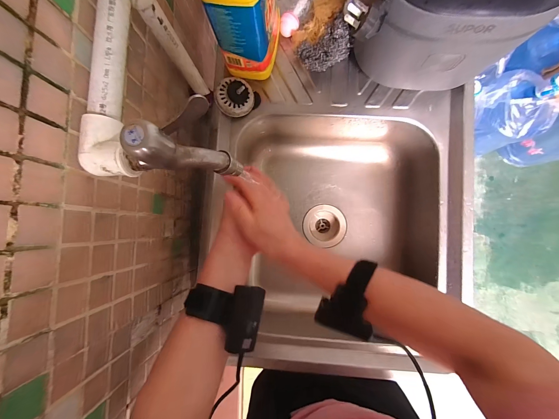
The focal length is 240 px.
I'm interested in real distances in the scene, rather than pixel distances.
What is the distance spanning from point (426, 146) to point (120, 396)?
62.5cm

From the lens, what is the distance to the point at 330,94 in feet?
1.565

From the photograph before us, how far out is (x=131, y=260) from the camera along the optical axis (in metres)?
0.279

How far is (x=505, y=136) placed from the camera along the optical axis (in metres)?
0.882

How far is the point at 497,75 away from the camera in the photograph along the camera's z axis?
0.844 meters

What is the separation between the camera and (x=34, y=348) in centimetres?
17.4

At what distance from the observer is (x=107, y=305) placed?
24.3 centimetres

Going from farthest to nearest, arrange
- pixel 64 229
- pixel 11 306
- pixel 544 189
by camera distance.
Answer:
pixel 544 189
pixel 64 229
pixel 11 306

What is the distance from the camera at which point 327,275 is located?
28.1 centimetres

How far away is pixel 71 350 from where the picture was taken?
0.204 m

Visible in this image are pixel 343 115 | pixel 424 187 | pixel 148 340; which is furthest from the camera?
pixel 424 187

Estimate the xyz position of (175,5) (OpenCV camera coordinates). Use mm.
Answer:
(-169, -332, 388)

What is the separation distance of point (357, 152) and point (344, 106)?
151mm

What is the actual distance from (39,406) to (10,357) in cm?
5.0

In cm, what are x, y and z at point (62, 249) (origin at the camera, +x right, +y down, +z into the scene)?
(-17.8, 3.3, 19.6)

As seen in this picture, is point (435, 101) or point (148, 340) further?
point (435, 101)

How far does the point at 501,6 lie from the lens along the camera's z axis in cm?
32.6

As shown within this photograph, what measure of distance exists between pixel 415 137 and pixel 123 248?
54.5 centimetres

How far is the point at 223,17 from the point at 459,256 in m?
0.544

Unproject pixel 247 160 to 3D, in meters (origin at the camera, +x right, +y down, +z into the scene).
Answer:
(-0.074, -0.114, 0.557)

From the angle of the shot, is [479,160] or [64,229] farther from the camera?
[479,160]

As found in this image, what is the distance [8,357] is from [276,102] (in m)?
0.477
